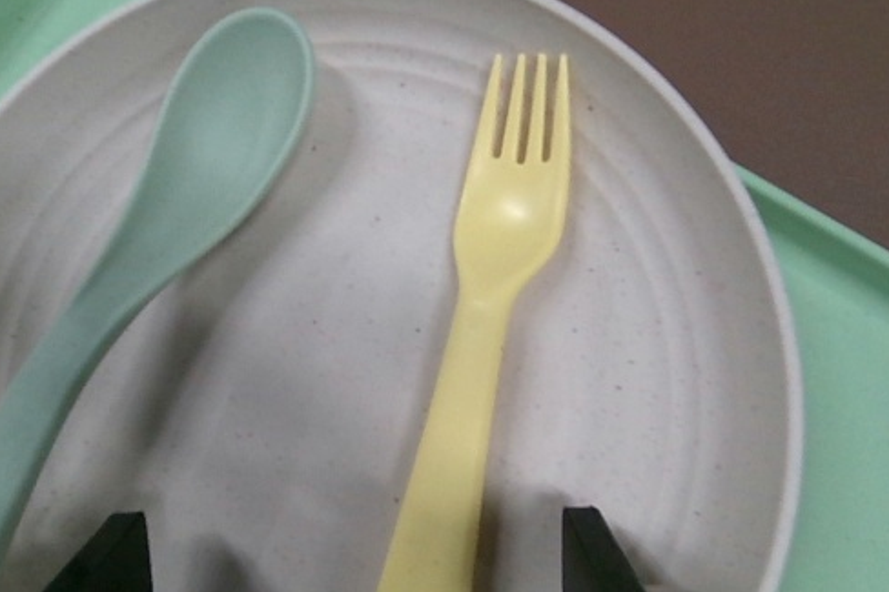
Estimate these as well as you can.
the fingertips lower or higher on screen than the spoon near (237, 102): Lower
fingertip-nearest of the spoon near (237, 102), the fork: The fork
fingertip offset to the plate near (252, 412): Left by 0.03 meters; up by 0.03 meters; forward by 0.01 meters
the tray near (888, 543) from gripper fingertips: 0.11 meters
